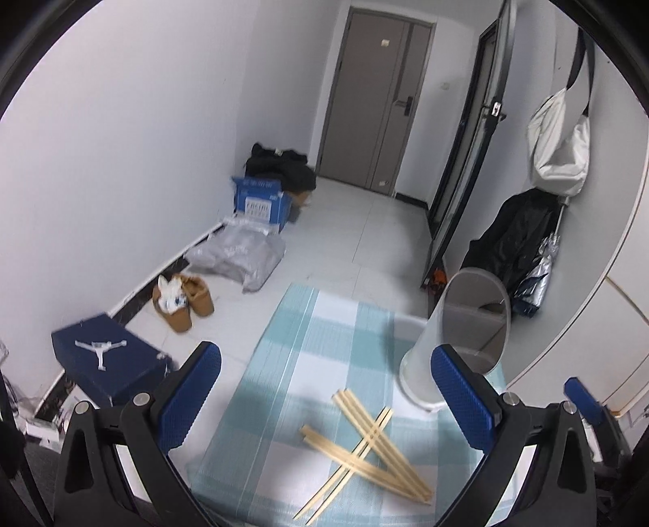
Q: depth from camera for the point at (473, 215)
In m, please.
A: Approx. 1.07 meters
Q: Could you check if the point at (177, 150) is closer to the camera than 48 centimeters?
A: Nope
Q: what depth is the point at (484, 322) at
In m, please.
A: Approx. 0.27 meters
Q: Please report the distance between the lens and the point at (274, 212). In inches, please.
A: Approx. 53 inches
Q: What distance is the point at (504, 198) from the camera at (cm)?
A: Approx. 78 centimeters
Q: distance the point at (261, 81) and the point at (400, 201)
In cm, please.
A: Approx. 183 centimeters
